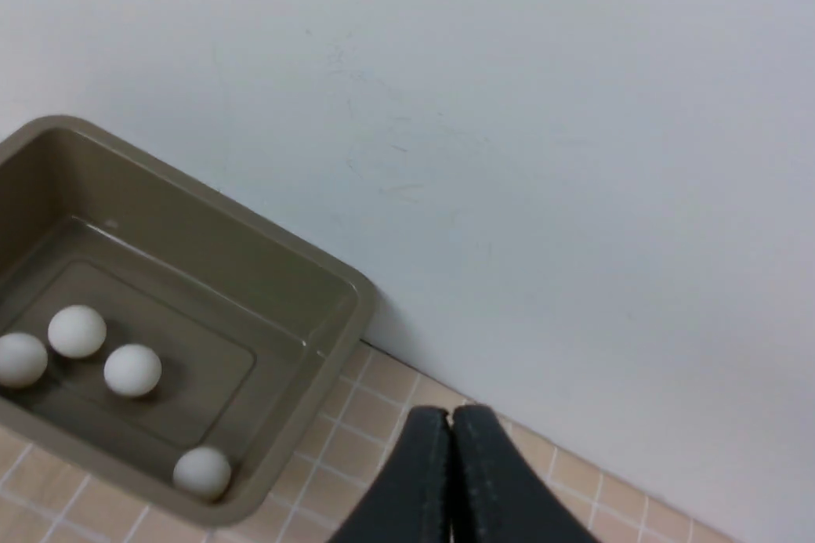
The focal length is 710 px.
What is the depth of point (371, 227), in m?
0.53
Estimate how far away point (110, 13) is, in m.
0.47
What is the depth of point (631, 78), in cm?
36.4
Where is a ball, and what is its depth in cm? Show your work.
Pixel: (16, 361)
Edge pixels: (16, 332), (16, 387)
Span in pixels = 387 - 332 = 55 px
Actual span ~ 3.9 cm
Distance = focal length * actual span / span in pixels = 710 * 3.9 / 55 = 50.3 cm
